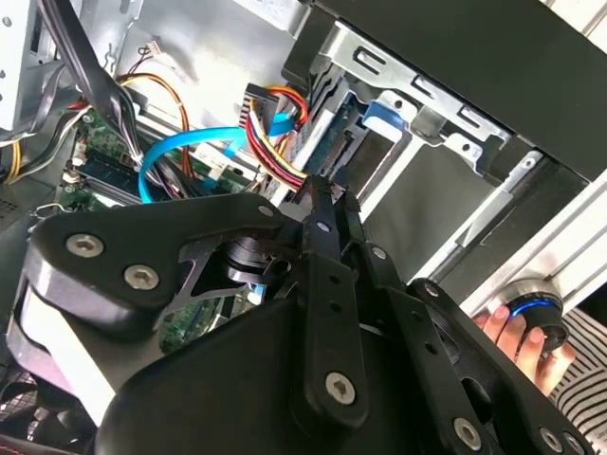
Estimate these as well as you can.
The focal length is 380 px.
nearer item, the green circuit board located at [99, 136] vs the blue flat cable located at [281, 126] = blue flat cable
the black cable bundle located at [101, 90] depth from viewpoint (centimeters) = 19.4
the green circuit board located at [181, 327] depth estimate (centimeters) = 42.7
